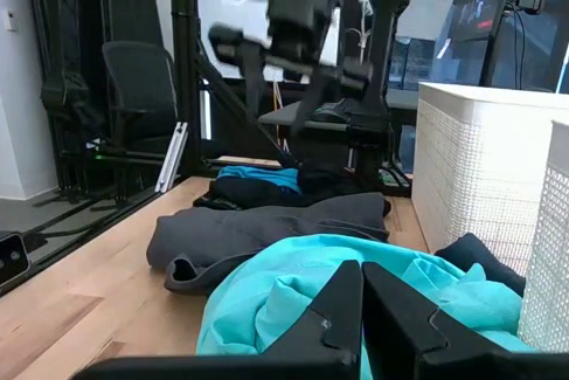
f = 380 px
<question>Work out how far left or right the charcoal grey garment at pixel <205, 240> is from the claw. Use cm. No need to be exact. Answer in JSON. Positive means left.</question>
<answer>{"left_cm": 15}</answer>
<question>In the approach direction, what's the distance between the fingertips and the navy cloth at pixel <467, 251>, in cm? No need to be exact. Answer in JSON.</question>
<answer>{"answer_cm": 24}</answer>
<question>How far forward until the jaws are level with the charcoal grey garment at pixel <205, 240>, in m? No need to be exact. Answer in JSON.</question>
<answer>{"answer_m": 0.29}</answer>
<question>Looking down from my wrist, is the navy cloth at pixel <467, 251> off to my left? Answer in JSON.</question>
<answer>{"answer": false}</answer>
